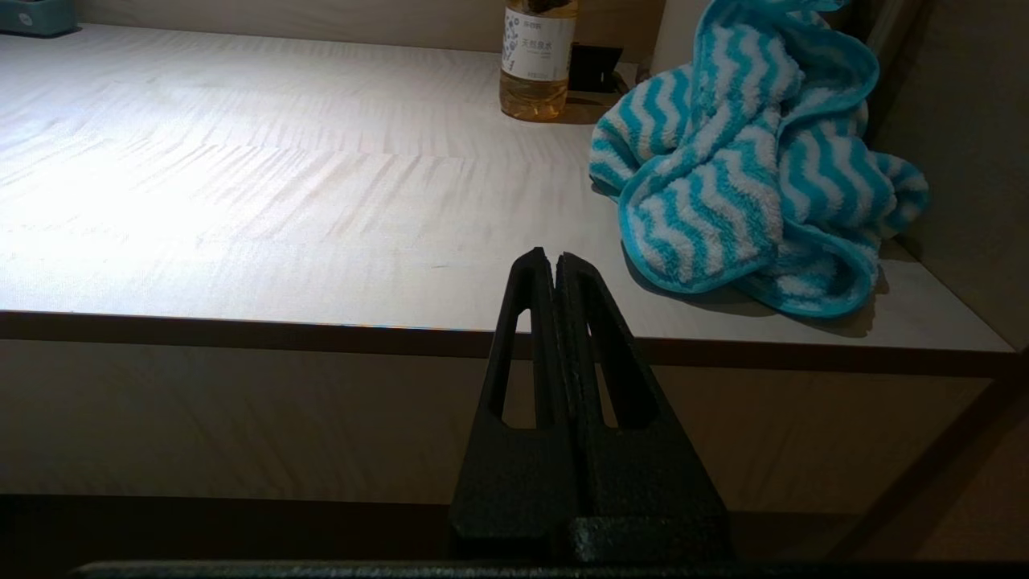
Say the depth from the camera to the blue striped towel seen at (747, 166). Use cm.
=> about 28.3 centimeters
